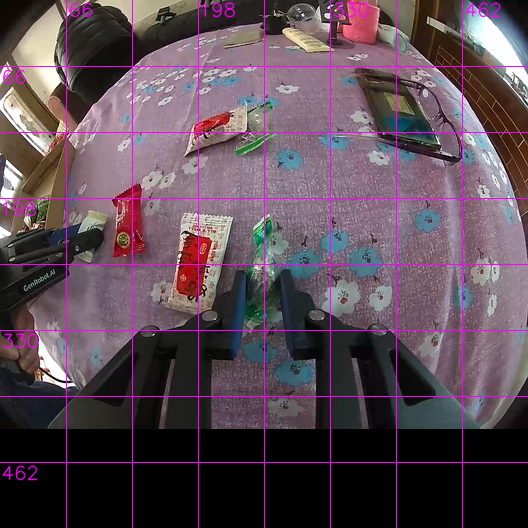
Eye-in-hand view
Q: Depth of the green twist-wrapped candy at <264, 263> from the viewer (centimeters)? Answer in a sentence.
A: Along the camera's viewing axis, the green twist-wrapped candy at <264, 263> is 11.4 centimeters out.
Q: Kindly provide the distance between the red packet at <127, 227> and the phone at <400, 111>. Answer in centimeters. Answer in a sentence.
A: The direct distance between the red packet at <127, 227> and the phone at <400, 111> works out to 28.9 centimeters.
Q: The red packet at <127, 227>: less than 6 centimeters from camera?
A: no
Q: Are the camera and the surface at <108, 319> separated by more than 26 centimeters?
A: no
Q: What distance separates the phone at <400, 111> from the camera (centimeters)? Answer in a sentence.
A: The camera sees the phone at <400, 111> at a depth of 15.9 centimeters.
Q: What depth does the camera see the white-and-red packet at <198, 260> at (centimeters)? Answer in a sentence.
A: Measured from the camera, the white-and-red packet at <198, 260> is 12.6 centimeters away.
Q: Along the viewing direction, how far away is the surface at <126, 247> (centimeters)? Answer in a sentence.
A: The surface at <126, 247> appears at a camera distance of 14.0 centimeters.
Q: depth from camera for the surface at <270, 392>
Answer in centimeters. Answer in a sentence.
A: The surface at <270, 392> lies at roughly 9.4 centimeters from the camera.
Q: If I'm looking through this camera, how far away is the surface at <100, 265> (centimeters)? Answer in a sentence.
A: The surface at <100, 265> lies at roughly 14.8 centimeters from the camera.
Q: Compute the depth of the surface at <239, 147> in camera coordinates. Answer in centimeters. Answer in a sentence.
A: The surface at <239, 147> appears at a camera distance of 16.8 centimeters.
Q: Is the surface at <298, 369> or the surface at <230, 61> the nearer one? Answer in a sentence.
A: In the comparison between the surface at <298, 369> and the surface at <230, 61>, the closer to the camera is the surface at <298, 369>.
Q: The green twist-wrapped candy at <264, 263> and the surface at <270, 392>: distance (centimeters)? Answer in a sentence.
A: The Euclidean distance from the green twist-wrapped candy at <264, 263> to the surface at <270, 392> measures 8.5 centimeters.
